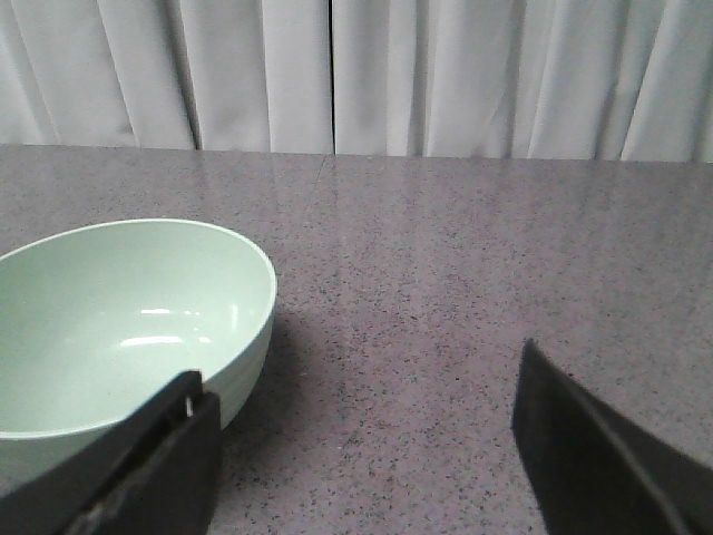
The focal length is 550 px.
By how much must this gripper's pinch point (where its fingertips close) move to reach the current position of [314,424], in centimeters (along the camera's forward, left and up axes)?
(25.1, 2.9, -8.1)

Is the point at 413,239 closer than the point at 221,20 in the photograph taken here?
Yes

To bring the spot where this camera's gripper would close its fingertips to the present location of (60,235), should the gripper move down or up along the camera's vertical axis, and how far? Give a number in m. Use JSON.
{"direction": "up", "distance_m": 0.045}

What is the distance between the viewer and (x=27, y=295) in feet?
1.230

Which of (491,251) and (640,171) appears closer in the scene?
(491,251)

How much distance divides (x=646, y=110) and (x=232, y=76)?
0.539 meters

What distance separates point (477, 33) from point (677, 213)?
0.311 meters

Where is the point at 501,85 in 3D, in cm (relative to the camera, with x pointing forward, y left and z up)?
(70.5, -19.0, 21.6)

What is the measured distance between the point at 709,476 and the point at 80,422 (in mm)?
365

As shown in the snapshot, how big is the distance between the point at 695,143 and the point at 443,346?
52.9cm

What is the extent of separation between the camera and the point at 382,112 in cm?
74.7

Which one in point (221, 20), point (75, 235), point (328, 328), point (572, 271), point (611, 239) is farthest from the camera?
point (221, 20)

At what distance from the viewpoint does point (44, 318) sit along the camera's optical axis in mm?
383

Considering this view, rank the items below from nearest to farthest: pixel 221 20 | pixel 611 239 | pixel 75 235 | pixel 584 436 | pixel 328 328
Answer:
pixel 584 436 < pixel 75 235 < pixel 328 328 < pixel 611 239 < pixel 221 20

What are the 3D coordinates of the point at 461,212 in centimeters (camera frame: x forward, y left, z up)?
(62.4, -12.4, 4.8)

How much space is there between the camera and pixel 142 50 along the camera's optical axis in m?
0.712

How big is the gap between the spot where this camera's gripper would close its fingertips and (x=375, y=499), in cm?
23.2

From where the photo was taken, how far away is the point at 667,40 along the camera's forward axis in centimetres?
65.7

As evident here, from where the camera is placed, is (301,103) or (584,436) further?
(301,103)

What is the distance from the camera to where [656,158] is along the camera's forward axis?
2.429 ft

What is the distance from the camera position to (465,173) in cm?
71.5

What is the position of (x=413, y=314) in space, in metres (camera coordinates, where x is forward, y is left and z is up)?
(0.465, -0.052, -0.051)

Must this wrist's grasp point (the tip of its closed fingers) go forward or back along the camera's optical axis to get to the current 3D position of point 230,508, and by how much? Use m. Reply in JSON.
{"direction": "forward", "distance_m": 0.200}

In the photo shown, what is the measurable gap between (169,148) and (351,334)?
1.593ft

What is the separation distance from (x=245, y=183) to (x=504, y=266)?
34.0cm

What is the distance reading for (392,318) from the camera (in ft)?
1.517

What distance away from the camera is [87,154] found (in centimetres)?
77.6
